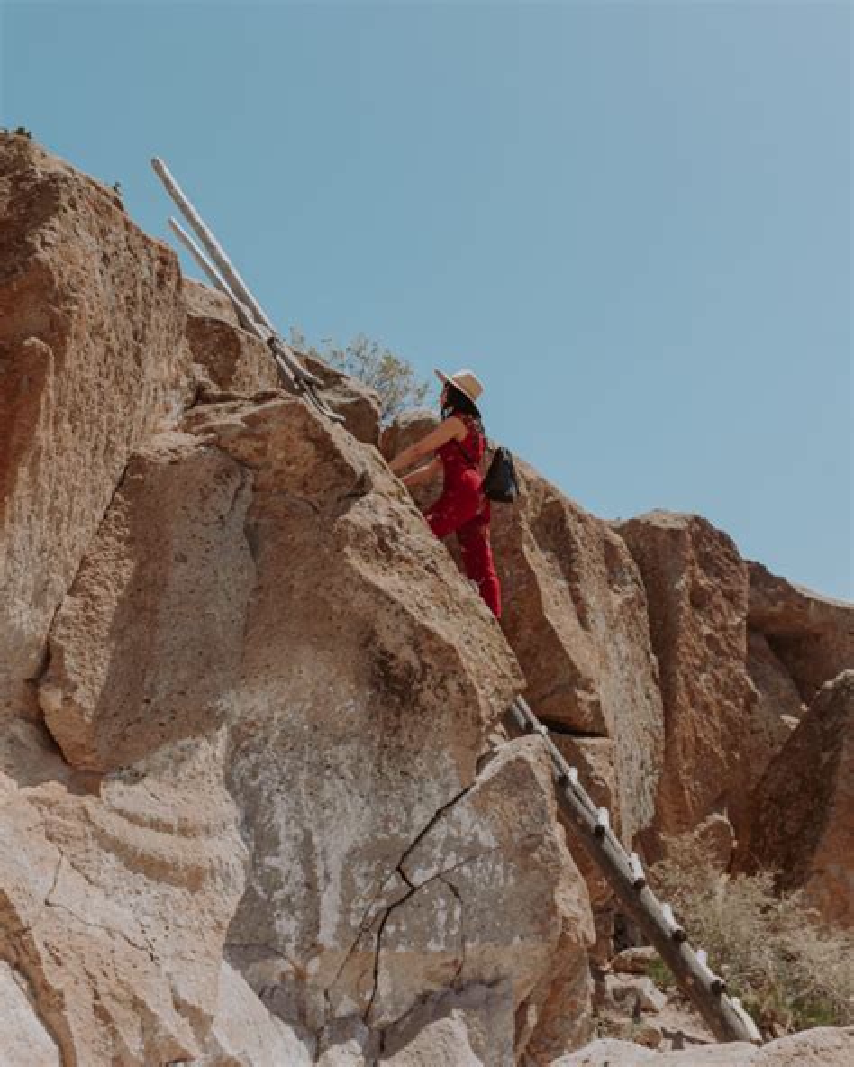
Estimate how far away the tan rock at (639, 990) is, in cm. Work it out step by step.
Edges: (604, 990), (666, 997)
Actual span ≈ 36.8 cm
Apparent span = √((666 - 604)² + (997 - 990)²) = 62 px
Focal length ≈ 1370 px
Depth = focal length · actual span / apparent span = 1370 · 36.8 / 62 = 813.2 cm
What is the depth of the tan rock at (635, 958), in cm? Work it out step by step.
Edges: (610, 963), (659, 959)
Actual span ≈ 31.4 cm
Apparent span = √((659 - 610)² + (963 - 959)²) = 49 px
Depth = focal length · actual span / apparent span = 1370 · 31.4 / 49 = 877.9 cm
